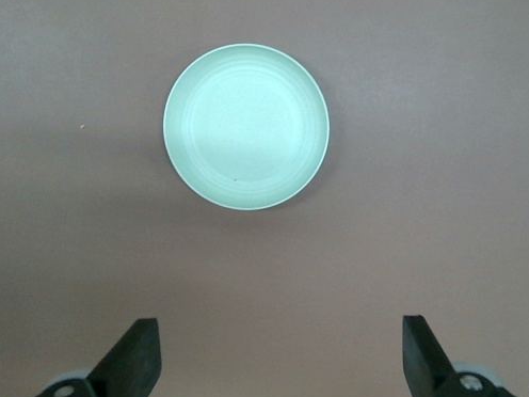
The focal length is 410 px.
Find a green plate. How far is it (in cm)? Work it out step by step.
Location: (247, 126)
Endpoints: (186, 68), (305, 186)
Size in pixels = √((305 - 186)² + (186 - 68)²) = 168 px
Real size ≈ 22.6 cm
Distance = focal length · real size / size in pixels = 410 · 22.6 / 168 = 55.2 cm
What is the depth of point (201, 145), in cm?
58.0
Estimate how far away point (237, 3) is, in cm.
56.1
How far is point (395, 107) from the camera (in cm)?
58.7
